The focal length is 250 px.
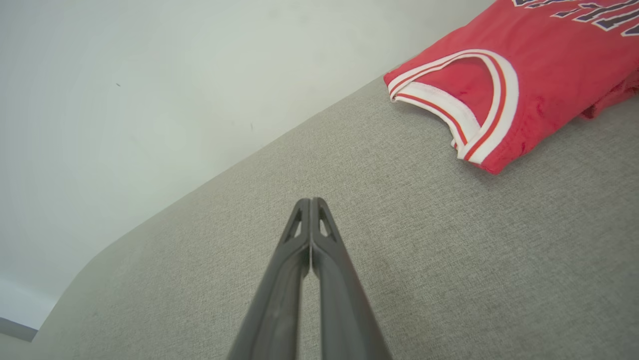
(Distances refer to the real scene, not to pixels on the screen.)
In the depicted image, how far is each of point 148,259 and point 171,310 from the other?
148 mm

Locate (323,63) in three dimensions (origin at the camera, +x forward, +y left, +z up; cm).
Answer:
(57.1, -1.1, 31.6)

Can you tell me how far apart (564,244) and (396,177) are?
123 millimetres

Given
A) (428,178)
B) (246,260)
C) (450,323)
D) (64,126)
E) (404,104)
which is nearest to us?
(450,323)

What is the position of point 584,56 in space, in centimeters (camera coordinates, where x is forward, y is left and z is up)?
(15.1, -17.7, 9.4)

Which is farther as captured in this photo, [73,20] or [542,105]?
[73,20]

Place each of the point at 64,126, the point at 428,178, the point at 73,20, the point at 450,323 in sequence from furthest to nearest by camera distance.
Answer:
the point at 64,126, the point at 73,20, the point at 428,178, the point at 450,323

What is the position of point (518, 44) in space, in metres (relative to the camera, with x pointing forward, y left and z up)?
(0.190, -0.163, 0.125)

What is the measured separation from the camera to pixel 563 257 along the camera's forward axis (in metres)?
0.132

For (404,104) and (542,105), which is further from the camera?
(404,104)

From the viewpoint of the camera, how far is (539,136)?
0.159 meters

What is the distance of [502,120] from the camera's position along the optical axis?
16.8cm

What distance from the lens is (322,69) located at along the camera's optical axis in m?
0.578

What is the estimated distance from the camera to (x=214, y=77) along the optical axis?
56.0 cm

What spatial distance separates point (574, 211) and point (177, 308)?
346 millimetres

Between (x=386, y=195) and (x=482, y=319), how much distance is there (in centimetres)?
11.3

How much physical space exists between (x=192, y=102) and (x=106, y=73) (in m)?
0.187

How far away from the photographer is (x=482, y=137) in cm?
17.0

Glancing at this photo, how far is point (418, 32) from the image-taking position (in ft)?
1.824

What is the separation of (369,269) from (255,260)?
120 millimetres

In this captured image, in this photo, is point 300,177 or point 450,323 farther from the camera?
point 300,177

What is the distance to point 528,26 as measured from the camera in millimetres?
195

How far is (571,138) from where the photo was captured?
0.552 feet
